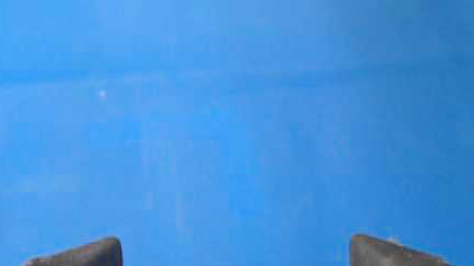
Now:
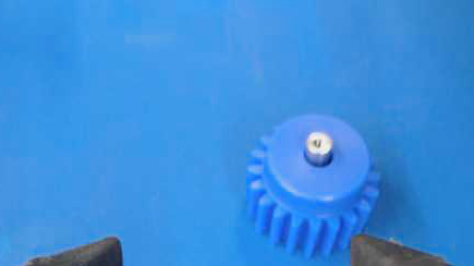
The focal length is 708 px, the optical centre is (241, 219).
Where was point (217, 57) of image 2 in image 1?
[126, 204]
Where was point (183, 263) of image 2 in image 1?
out of view
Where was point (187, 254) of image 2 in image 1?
out of view
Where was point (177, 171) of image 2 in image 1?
out of view
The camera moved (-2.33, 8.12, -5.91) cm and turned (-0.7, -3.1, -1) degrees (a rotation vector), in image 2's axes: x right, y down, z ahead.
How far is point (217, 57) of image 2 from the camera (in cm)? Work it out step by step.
Match in image 1: (126, 204)
Lens distortion: small
With the camera's turn undone = (126, 204) rotated by (0.7, 3.1, 1) degrees = (165, 194)
Parallax in y = 194 - 57 = 137 px
Pixels from centre = 194 - 219 = -25 px
Depth = (focal length * move down - pixels from centre * move ahead) / parallax = (708 * 8.12 - (-25) * (-5.91)) / 137 = (5748.96 - 147.75) / 137 = 5601.21 / 137 = 40.9 cm
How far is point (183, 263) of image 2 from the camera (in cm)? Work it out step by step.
Match in image 1: out of view, so can't triangulate
Depth by eye ~ 34.2 cm
